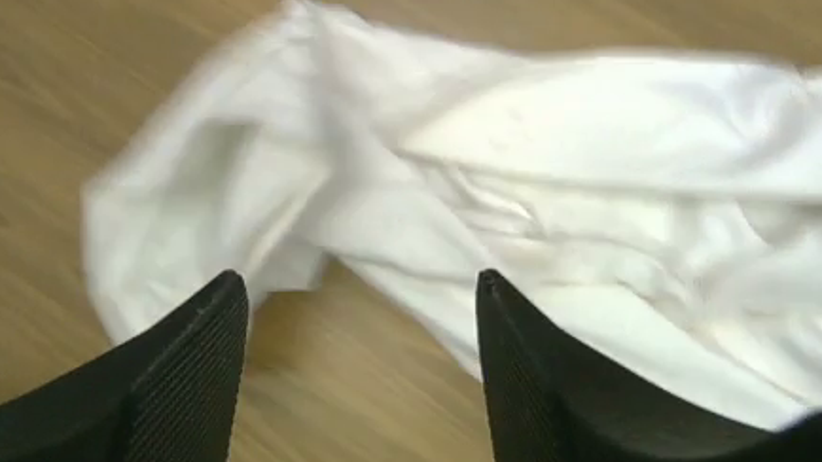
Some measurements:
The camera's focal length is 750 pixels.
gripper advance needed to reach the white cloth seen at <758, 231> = 12.1 cm
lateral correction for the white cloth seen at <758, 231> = right
